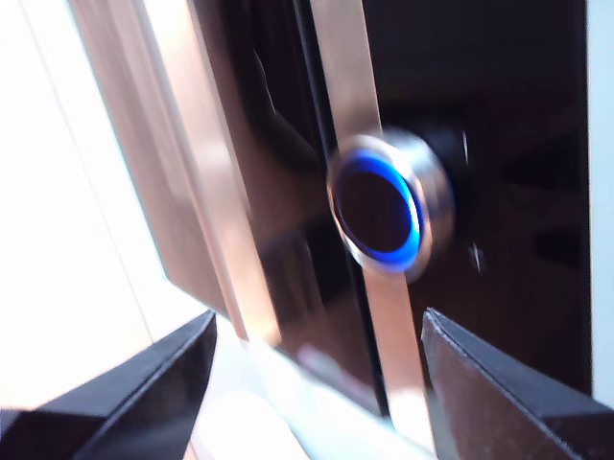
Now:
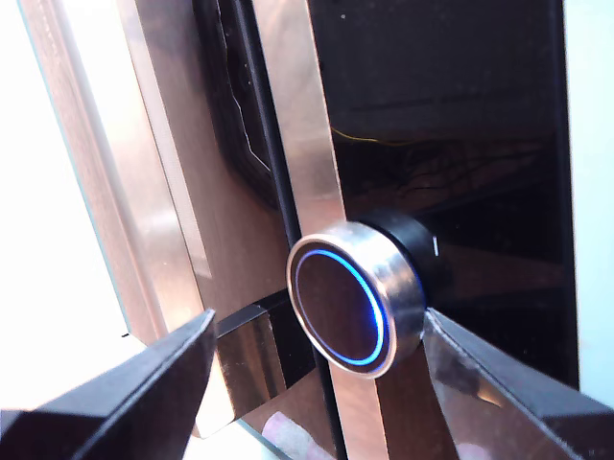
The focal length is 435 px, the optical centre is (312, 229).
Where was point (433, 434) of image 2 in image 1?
hidden
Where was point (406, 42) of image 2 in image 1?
out of view
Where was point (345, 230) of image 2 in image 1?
[384, 139]
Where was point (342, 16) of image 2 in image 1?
out of view
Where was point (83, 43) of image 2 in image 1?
out of view
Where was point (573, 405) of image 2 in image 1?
on the gripper
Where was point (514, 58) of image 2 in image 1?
out of view
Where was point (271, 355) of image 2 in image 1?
[309, 273]
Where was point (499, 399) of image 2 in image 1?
on the gripper
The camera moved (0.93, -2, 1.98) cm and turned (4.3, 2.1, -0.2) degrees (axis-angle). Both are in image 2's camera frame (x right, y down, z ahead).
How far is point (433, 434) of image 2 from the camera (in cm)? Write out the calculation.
In image 1: hidden, so can't triangulate
Depth ≈ 15.0 cm
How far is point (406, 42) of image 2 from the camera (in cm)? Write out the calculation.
In image 1: out of view, so can't triangulate
Depth ≈ 10.8 cm
